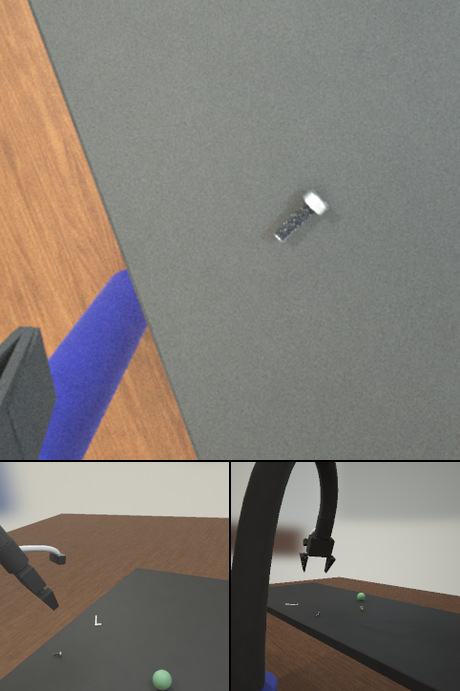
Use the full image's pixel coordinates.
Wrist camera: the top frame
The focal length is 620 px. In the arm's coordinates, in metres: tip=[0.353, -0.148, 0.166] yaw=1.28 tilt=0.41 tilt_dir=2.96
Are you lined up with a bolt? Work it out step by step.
Bolt: at (303, 215)
Spot straight below the gripper: (280, 184)
Gap right in the picture ≈ 0.009 m
Gap up in the picture ≈ -0.011 m
Picture right, in the arm's axes = (cos(yaw), sin(yaw)) = (cos(1.28), sin(1.28)) = (0.287, 0.958)
Picture up, in the arm's axes = (-sin(yaw), cos(yaw)) = (-0.958, 0.287)
Move = gap right × picture right + gap up × picture up = 0.009 × (0.287, 0.958) + (-0.011) × (-0.958, 0.287) = (0.013, 0.005) m
Target = tip + move = (0.353, -0.148) + (0.013, 0.005) = (0.366, -0.143) m
Distance to move = √(0.013² + 0.005²) = 0.014 m
Lined up (within 0.02 m)? 0.014 < 0.02, so yes
